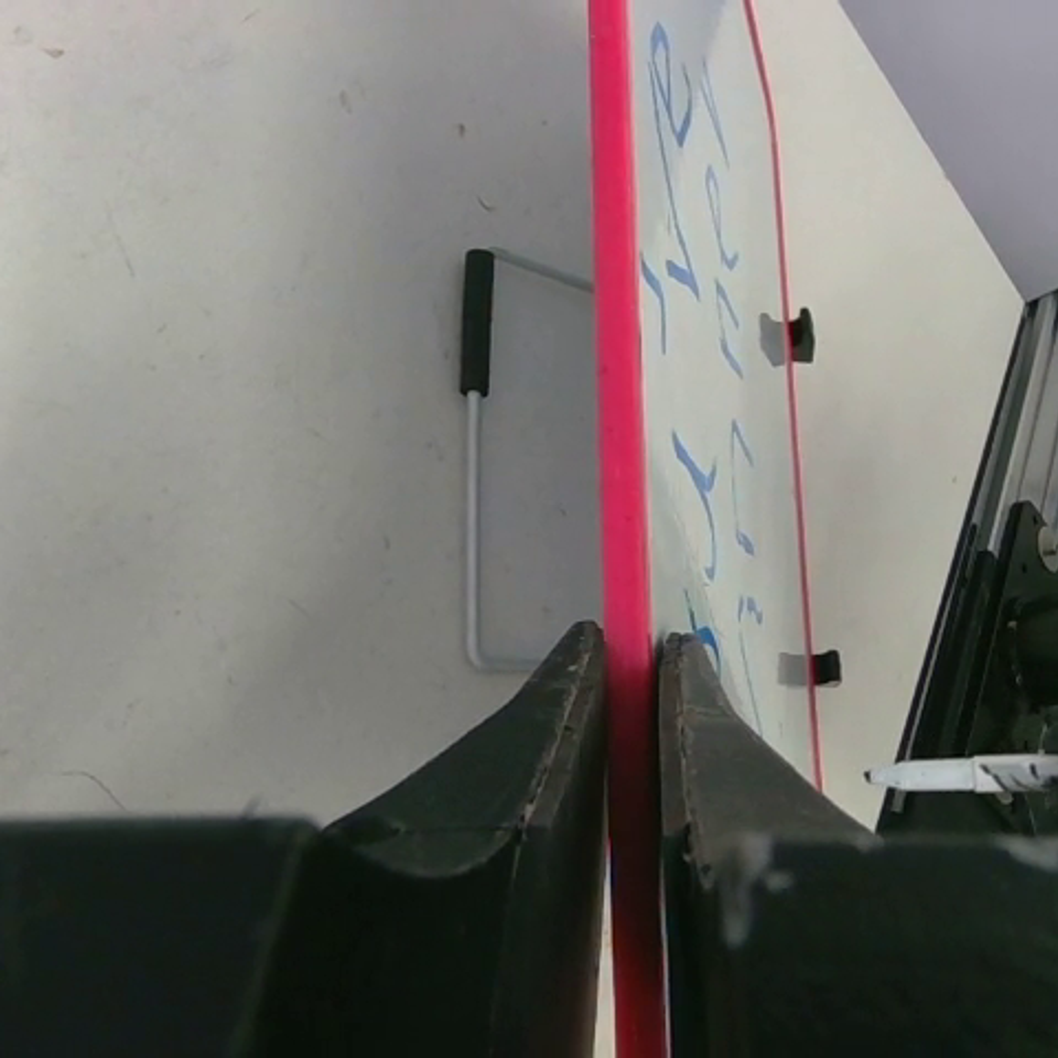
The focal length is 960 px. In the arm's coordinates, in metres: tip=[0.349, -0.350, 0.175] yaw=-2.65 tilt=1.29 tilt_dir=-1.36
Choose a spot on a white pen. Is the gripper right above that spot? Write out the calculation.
White pen: at (1008, 772)
Where the gripper would land: (246, 722)
Gap right in the image ≈ 0.158 m
Gap up in the image ≈ -0.012 m
Image right, in the arm's axes = (cos(yaw), sin(yaw)) = (cos(-2.65), sin(-2.65)) = (-0.882, -0.472)
Image up, in the arm's axes = (-sin(yaw), cos(yaw)) = (0.472, -0.882)
Move = gap right · image right + gap up · image up = 0.158 · (-0.882, -0.472) + (-0.012) · (0.472, -0.882) = (-0.145, -0.064) m
Target = tip + move = (0.349, -0.350) + (-0.145, -0.064) = (0.204, -0.414) m
Distance to move = √((-0.145)² + (-0.064)²) = 0.158 m
Lined up (within 0.02 m)? 0.158 ≥ 0.02, so no
